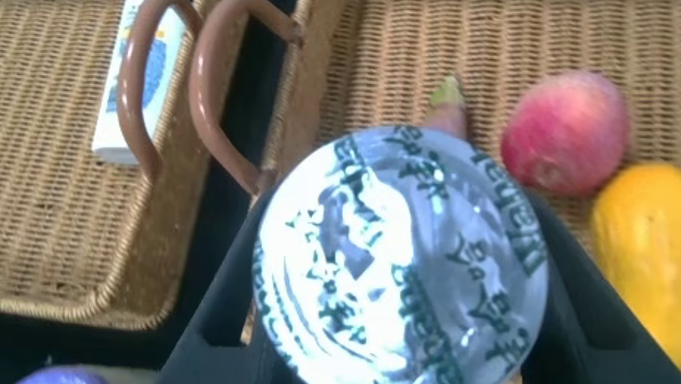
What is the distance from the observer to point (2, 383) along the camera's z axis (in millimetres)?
347

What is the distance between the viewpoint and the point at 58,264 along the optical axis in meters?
0.37

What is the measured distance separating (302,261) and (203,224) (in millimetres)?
301

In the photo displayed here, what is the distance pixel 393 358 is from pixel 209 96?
212 millimetres

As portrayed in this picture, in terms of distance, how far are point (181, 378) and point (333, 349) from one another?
0.02 meters

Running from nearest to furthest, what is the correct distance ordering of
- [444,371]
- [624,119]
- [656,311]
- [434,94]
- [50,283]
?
1. [444,371]
2. [656,311]
3. [624,119]
4. [434,94]
5. [50,283]

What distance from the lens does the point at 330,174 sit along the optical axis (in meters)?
0.08

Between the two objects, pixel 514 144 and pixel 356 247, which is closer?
pixel 356 247

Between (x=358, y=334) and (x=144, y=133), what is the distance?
0.24m

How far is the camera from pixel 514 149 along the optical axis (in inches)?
11.06

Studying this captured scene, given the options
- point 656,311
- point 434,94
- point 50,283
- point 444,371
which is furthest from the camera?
point 50,283

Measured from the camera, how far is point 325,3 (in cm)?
36.3

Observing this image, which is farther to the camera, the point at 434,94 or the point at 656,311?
the point at 434,94

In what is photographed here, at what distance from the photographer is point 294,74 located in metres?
0.32

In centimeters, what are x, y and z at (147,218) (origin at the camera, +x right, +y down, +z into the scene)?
(-12.0, 1.7, 30.4)

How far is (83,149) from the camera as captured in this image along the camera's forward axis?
40.8 centimetres

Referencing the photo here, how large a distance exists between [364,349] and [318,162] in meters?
0.03

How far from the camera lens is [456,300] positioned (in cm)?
6.9

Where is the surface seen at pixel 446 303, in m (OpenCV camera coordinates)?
(0.016, 0.016, 0.069)

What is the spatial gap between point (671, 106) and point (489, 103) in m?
0.12

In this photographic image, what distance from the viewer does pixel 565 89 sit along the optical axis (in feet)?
0.86

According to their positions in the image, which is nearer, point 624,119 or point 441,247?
point 441,247

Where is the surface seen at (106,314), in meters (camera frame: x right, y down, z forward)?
(-0.146, 0.077, 0.301)
